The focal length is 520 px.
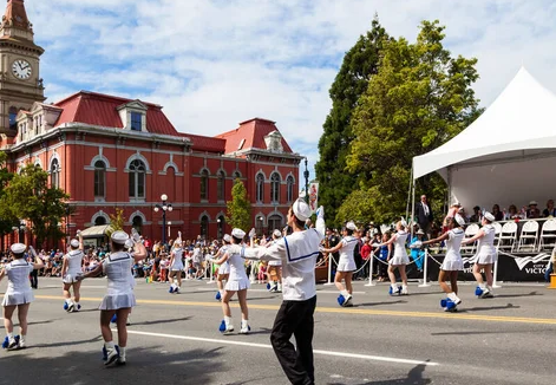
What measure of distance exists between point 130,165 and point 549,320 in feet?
146

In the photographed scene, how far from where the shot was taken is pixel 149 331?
411 inches

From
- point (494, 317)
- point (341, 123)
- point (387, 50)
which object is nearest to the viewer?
point (494, 317)

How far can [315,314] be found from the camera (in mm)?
11039

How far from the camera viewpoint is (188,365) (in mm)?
7378

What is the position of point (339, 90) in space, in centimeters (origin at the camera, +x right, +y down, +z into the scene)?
(517, -859, 4323)

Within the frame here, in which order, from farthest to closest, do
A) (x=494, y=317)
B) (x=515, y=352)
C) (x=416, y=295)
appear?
1. (x=416, y=295)
2. (x=494, y=317)
3. (x=515, y=352)

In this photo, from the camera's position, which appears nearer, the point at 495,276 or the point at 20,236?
the point at 495,276

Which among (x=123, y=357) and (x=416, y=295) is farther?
(x=416, y=295)

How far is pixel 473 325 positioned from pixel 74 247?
1139 cm

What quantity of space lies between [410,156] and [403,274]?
50.2 feet

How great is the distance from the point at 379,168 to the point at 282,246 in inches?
943

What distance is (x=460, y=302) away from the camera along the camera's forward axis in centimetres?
1116

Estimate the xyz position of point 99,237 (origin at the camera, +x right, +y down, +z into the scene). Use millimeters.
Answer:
(-13862, 3523, 40556)

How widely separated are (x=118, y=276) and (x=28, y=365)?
2098 millimetres

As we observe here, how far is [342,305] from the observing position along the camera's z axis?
39.8 ft

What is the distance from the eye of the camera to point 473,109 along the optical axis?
29857 mm

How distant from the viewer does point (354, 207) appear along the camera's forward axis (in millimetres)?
29215

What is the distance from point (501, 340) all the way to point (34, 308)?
13221 millimetres

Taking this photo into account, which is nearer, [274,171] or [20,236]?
[20,236]

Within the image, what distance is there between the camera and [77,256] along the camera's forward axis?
15.6m

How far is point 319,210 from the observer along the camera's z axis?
8.41 meters

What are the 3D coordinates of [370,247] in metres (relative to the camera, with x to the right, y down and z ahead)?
(3.33, 1.98, 18.72)
